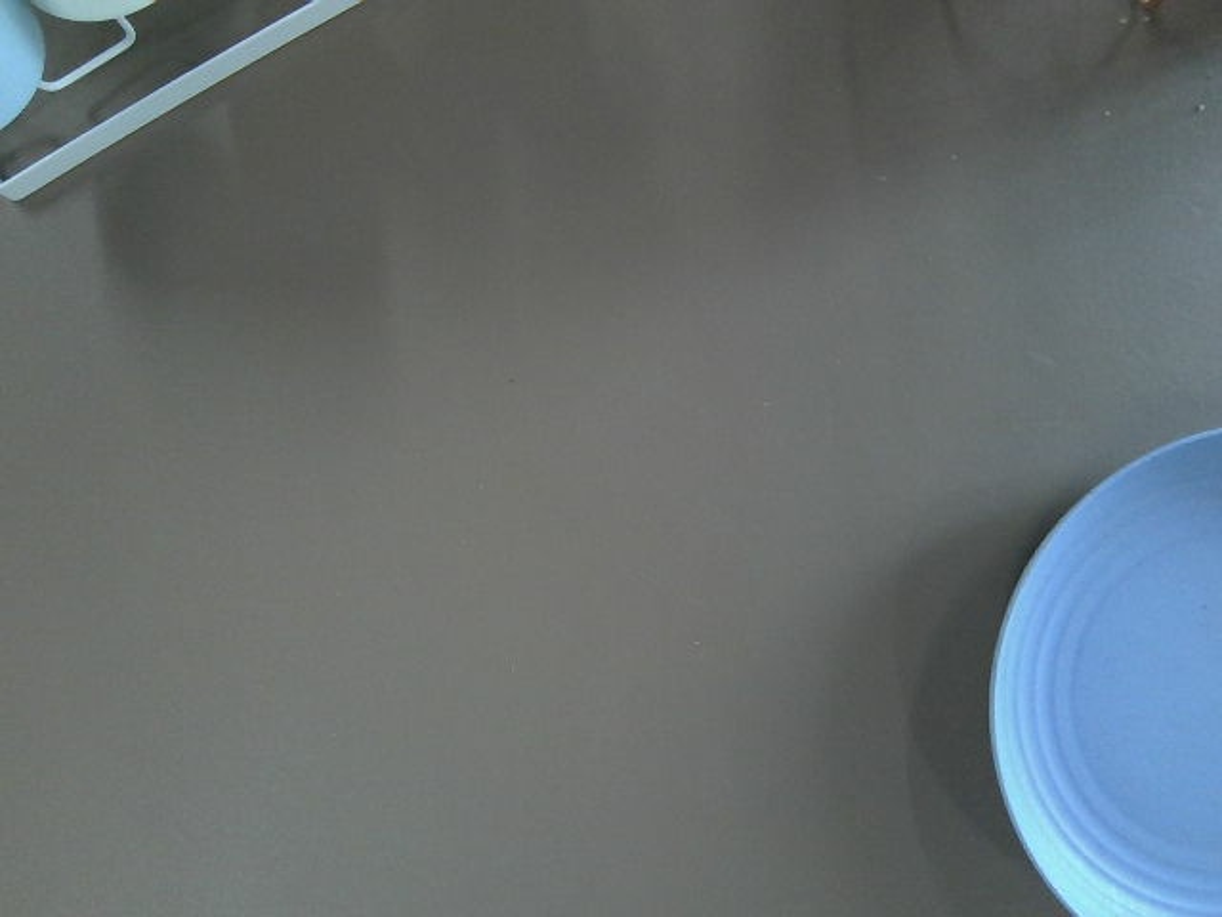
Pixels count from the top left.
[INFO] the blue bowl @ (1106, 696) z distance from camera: 37.0 centimetres
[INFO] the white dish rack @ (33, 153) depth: 37.5 centimetres
